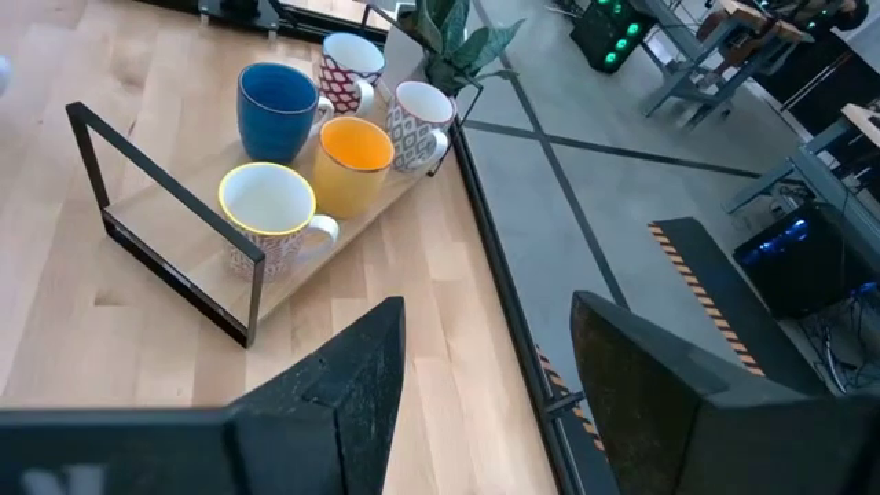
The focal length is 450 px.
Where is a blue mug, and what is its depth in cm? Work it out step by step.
Location: (270, 81)
Edges: (242, 142), (304, 74)
Size in the image = sqrt((304 - 242)^2 + (142 - 74)^2) = 92 px
True size ≈ 10.8 cm
Depth = focal length * true size / size in the image = 450 * 10.8 / 92 = 52.8 cm
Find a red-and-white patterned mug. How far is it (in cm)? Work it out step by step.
Location: (352, 59)
Edges: (319, 69), (377, 80)
Size in the image = sqrt((377 - 319)^2 + (80 - 69)^2) = 59 px
True size ≈ 7.5 cm
Depth = focal length * true size / size in the image = 450 * 7.5 / 59 = 57.2 cm
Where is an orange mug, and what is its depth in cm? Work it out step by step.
Location: (355, 150)
Edges: (342, 218), (362, 119)
Size in the image = sqrt((362 - 342)^2 + (218 - 119)^2) = 101 px
True size ≈ 11.8 cm
Depth = focal length * true size / size in the image = 450 * 11.8 / 101 = 52.6 cm
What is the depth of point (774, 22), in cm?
264.3
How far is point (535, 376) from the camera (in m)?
0.555
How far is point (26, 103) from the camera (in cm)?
52.7
